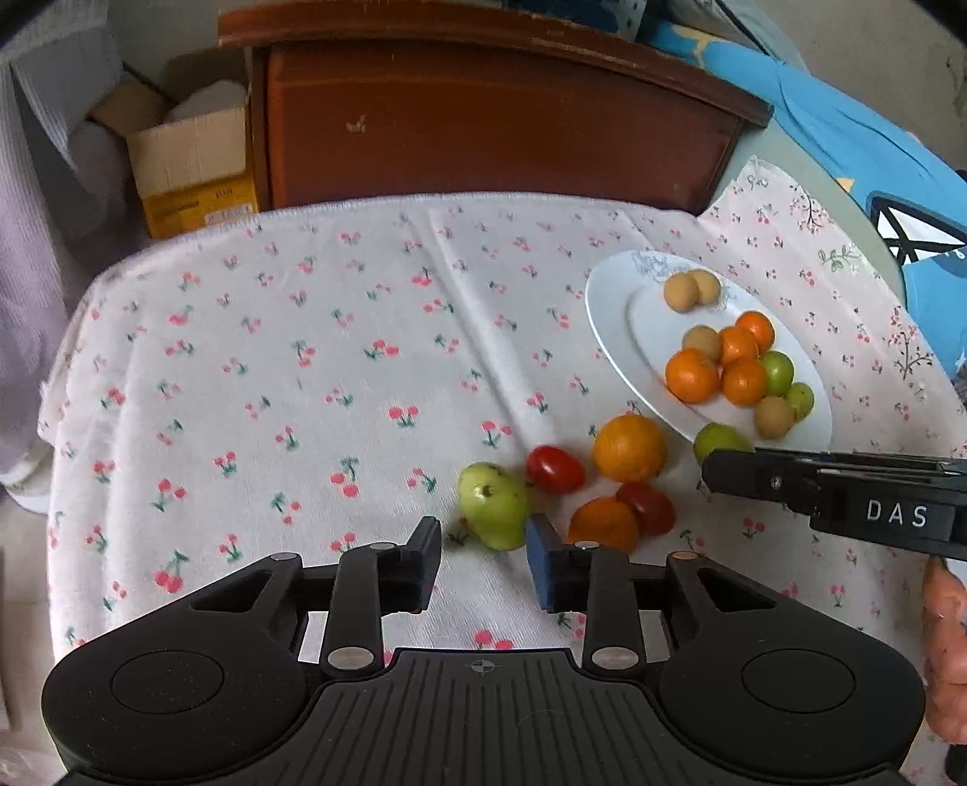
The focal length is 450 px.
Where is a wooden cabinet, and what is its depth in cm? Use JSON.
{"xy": [484, 121], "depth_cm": 28.9}
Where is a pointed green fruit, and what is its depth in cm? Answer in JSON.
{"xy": [493, 514], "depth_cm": 16.2}
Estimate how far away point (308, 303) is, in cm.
24.5
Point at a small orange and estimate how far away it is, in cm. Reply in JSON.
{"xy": [605, 523], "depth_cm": 17.0}
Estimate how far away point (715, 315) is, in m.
0.31
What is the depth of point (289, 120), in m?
0.24
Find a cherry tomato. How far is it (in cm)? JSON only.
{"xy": [555, 469], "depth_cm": 19.4}
